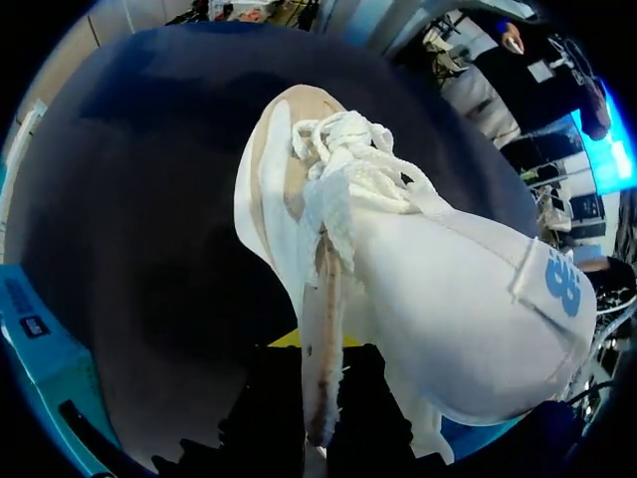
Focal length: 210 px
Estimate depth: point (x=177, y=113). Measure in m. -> Approximately 0.19 m.
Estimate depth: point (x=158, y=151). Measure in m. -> Approximately 0.19 m.
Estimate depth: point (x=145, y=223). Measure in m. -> Approximately 0.18 m.
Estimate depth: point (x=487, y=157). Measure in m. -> Approximately 0.34 m.
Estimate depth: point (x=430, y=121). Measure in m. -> Approximately 0.29 m.
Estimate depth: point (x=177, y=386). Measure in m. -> Approximately 0.17 m.
